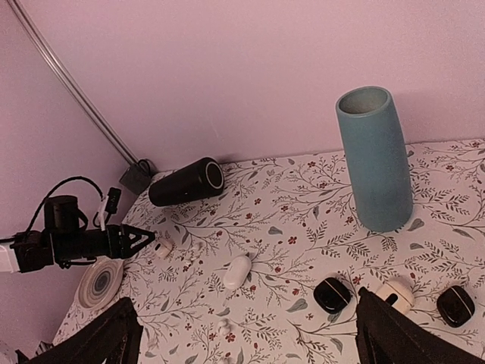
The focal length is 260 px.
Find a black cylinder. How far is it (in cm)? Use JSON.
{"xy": [199, 181], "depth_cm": 59.0}
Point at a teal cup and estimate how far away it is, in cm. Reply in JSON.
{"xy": [371, 132], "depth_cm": 26.1}
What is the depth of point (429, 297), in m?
0.261
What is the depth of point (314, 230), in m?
0.441
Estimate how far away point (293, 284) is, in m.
0.386
